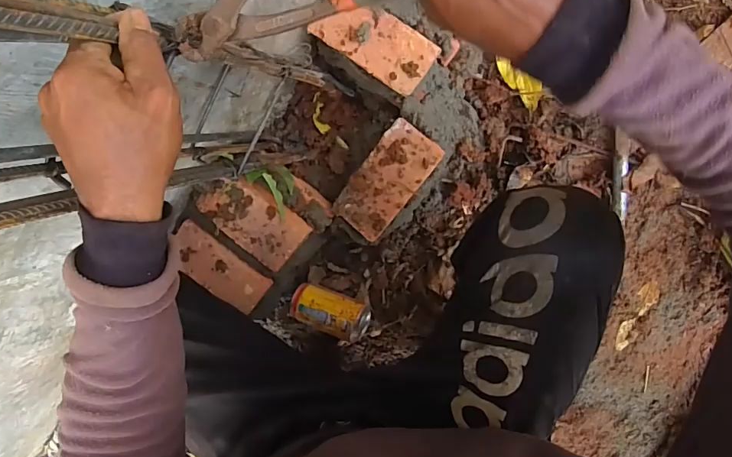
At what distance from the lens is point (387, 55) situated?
1.845 feet

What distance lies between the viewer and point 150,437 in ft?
0.87

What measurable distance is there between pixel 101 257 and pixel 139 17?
0.450ft

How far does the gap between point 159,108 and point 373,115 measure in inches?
20.41

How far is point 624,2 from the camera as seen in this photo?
0.611 feet

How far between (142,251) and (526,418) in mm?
332

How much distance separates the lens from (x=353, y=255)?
0.77m

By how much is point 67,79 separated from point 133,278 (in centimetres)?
10.8

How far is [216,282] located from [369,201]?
25.3cm

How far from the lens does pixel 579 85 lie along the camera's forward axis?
0.21 m

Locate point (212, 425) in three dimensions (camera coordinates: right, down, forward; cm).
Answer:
(-16.3, 22.6, 47.8)

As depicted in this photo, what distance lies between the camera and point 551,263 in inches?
12.43

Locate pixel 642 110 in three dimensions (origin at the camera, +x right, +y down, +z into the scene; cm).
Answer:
(14.1, -5.4, 20.1)

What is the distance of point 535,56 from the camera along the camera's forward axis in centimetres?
20.9

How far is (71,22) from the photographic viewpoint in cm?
17.9

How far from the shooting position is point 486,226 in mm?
371

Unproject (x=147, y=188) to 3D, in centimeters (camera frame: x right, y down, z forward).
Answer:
(-10.7, -1.9, 21.4)
